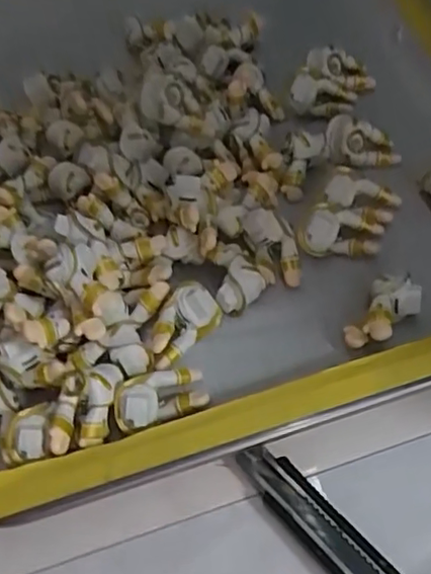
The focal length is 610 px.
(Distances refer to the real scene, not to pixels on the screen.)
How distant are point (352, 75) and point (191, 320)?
0.155 metres

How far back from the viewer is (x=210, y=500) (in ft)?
0.640

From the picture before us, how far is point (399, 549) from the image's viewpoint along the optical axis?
0.177m

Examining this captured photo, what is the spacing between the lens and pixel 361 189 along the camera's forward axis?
0.817 ft

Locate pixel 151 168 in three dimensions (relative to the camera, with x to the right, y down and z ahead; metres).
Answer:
(-0.026, -0.047, 0.265)

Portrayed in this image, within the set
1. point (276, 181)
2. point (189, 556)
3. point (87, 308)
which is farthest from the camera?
point (276, 181)

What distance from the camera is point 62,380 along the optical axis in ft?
0.681

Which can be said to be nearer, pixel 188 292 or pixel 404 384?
pixel 404 384

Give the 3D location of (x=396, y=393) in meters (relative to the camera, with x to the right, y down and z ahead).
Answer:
(0.057, 0.034, 0.188)

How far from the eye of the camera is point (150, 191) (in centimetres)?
25.9

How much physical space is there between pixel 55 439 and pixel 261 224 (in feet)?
0.362

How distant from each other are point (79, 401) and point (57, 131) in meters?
0.132

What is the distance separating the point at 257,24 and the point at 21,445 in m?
0.230

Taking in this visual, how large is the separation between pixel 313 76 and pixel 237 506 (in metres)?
0.195

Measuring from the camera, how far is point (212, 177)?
0.249 metres

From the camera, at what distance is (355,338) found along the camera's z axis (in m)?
0.213

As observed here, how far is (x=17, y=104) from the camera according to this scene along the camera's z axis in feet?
0.985

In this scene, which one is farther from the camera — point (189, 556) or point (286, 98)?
point (286, 98)

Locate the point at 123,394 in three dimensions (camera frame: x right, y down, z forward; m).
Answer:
(-0.030, 0.036, 0.202)

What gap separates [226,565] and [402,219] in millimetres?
152

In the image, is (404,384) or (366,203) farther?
(366,203)

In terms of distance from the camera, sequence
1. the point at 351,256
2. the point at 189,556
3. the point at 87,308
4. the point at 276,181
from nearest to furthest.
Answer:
the point at 189,556
the point at 87,308
the point at 351,256
the point at 276,181

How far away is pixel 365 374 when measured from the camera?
192mm
